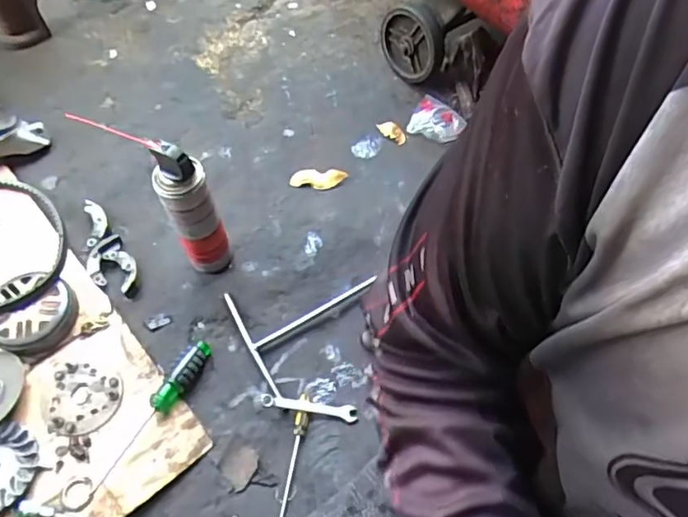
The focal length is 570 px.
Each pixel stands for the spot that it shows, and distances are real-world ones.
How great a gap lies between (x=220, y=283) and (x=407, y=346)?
57.8cm

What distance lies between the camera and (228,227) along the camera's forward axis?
91.6 cm

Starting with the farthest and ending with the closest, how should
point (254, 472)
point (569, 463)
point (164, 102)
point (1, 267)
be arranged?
point (164, 102) → point (1, 267) → point (254, 472) → point (569, 463)

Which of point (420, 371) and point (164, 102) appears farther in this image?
point (164, 102)

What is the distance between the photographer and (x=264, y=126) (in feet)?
3.334

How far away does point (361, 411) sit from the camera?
0.784 m

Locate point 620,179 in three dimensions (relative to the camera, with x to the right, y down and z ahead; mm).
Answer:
(91, -26, 184)

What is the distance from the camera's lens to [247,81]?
107.4cm

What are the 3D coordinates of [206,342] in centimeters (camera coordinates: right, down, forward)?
(-19.7, 12.0, 82.8)

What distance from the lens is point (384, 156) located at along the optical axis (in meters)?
0.991

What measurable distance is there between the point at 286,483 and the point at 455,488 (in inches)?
18.97

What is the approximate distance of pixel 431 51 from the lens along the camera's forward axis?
0.976m

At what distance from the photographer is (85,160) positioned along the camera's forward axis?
0.962m

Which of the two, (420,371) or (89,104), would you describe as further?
(89,104)

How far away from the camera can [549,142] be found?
0.209 meters

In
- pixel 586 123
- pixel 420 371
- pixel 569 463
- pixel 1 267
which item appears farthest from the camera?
pixel 1 267

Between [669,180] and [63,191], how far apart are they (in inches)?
37.31

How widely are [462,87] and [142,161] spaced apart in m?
0.579

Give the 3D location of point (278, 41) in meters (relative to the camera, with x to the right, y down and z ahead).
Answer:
(-0.126, -0.419, 1.089)

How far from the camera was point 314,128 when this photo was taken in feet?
3.367

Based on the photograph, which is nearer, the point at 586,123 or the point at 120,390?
the point at 586,123

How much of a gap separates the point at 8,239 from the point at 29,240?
3.6cm

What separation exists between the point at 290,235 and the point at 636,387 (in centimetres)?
73.5
